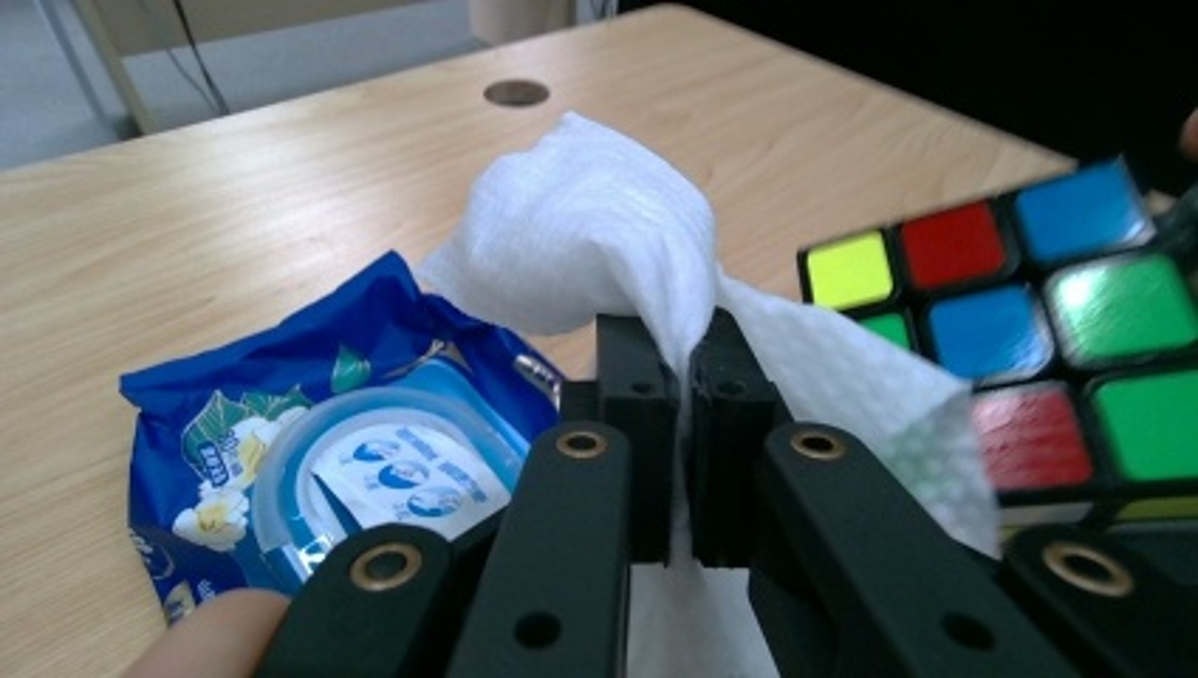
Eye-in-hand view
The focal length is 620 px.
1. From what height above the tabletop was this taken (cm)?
~20.0 cm.
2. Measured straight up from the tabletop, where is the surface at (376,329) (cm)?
~2.6 cm.
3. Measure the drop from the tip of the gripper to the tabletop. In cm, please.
~11.9 cm.
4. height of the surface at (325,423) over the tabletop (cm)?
~3.9 cm.
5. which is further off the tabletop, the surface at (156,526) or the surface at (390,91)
The surface at (156,526).
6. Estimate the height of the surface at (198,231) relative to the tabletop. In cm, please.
~0.0 cm.
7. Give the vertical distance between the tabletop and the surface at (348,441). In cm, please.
~3.7 cm.
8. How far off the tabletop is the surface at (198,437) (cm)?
~3.2 cm.
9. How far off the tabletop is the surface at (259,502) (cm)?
~4.1 cm.
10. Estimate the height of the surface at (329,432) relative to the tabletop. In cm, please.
~3.9 cm.
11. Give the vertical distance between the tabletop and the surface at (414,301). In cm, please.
~3.6 cm.
